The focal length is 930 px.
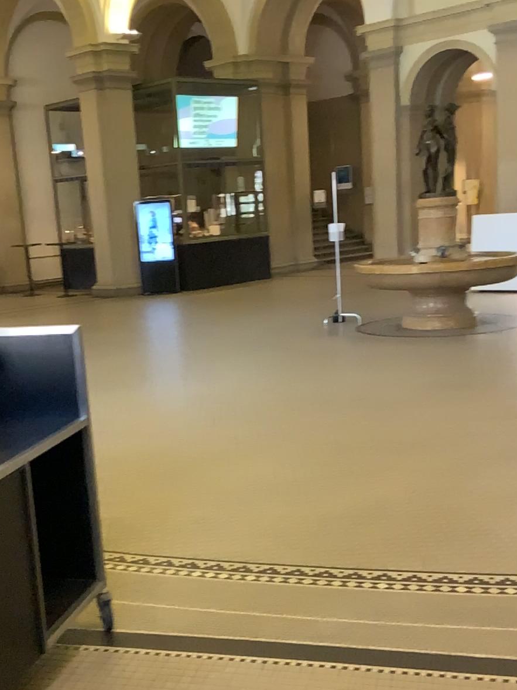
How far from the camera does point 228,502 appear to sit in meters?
4.89

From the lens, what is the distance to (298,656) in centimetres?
328

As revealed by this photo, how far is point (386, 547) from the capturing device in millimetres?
4252

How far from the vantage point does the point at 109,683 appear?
3103 millimetres

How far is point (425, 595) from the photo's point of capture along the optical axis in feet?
12.3

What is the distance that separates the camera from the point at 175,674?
10.4 feet

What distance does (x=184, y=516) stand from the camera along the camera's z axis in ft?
15.6
